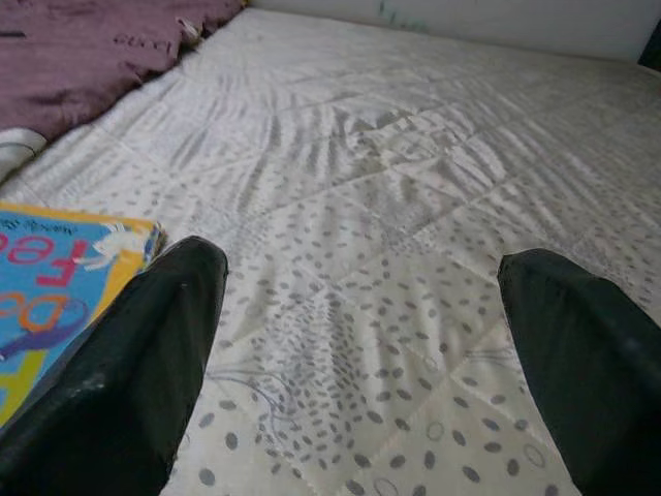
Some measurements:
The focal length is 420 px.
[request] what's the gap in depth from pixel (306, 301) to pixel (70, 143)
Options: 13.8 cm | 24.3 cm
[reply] 13.8 cm
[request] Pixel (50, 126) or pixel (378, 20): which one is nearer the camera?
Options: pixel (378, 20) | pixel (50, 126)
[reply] pixel (50, 126)
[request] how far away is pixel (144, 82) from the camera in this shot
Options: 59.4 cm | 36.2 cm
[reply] 59.4 cm
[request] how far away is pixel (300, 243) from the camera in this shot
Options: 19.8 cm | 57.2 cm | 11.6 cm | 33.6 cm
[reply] 33.6 cm
